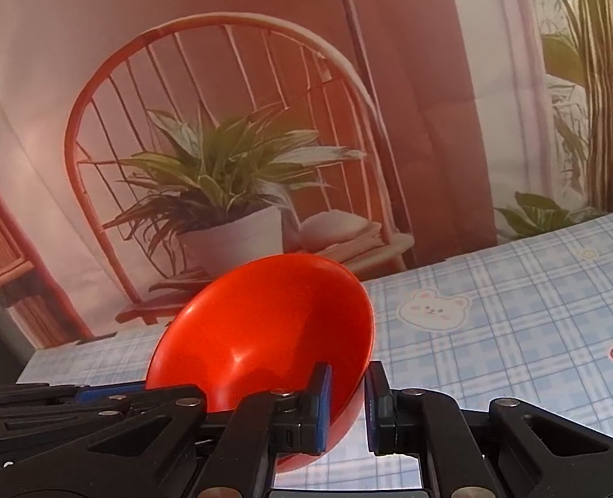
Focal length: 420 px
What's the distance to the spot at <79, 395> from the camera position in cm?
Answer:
The depth is 17cm.
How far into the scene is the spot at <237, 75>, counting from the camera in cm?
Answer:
Depth: 44cm.
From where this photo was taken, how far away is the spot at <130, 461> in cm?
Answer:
About 6cm.
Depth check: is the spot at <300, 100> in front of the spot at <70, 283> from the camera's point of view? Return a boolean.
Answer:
True
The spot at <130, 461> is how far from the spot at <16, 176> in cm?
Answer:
roughly 62cm
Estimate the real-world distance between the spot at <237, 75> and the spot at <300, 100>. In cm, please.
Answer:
About 8cm apart.
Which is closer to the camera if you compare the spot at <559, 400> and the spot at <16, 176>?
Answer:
It looks like the spot at <559, 400> is nearer.
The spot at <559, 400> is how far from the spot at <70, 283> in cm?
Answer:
Roughly 67cm in a straight line.
